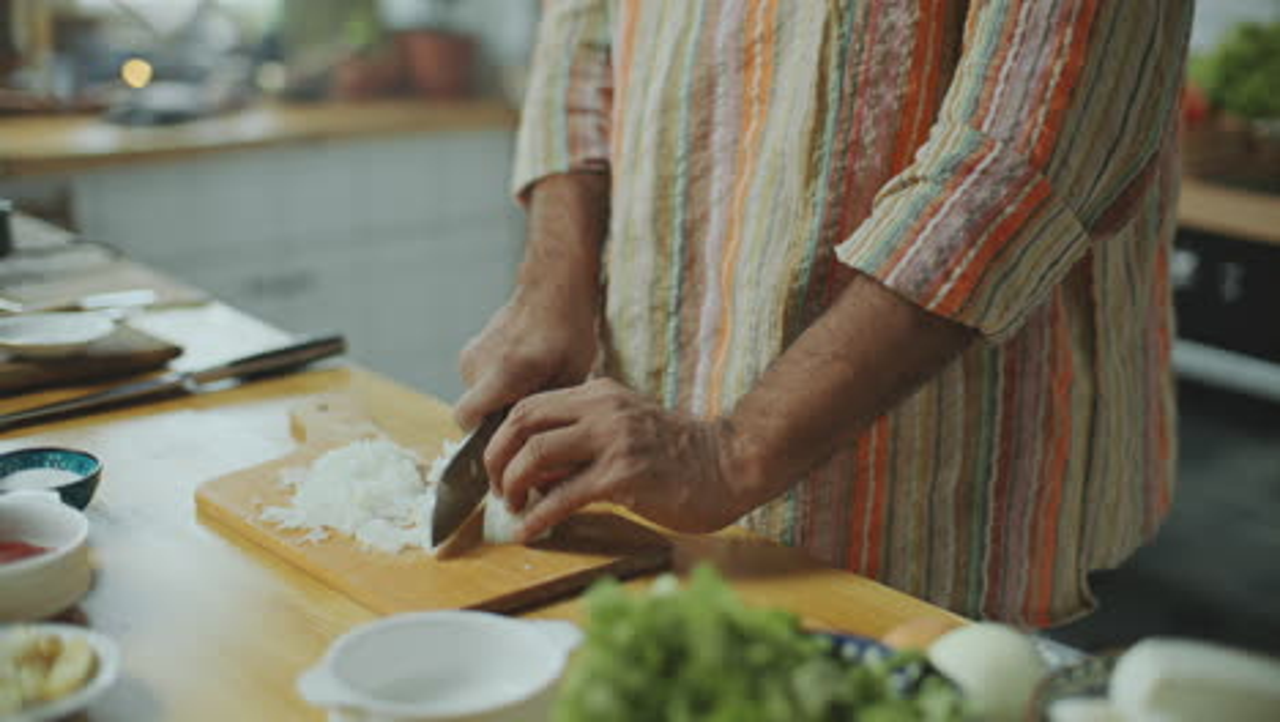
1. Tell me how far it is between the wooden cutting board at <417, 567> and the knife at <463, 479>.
0.09 meters
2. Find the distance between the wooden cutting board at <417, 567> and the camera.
1.29 meters
